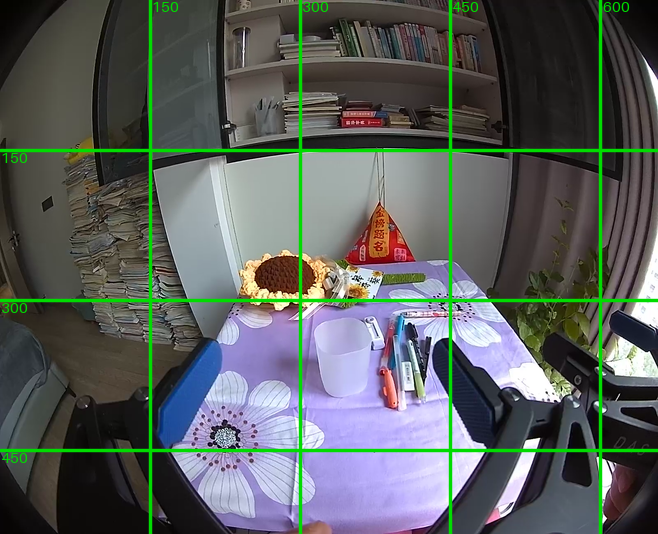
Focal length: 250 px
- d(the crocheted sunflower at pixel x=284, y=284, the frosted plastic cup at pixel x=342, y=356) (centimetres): 26.1
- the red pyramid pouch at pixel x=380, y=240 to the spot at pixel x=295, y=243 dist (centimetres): 30.8
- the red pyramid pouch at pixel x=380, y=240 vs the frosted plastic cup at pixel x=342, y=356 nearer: frosted plastic cup
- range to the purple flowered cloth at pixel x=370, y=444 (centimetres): 25.8
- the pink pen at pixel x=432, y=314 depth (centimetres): 47.0
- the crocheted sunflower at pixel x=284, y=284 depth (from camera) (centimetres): 51.4
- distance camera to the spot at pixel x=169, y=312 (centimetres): 101.9
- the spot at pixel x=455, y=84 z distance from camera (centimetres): 79.2
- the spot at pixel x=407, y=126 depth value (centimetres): 76.5
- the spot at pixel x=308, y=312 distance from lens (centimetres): 49.0
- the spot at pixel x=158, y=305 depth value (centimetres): 101.1
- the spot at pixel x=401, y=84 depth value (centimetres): 87.4
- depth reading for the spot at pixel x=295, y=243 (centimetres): 87.3
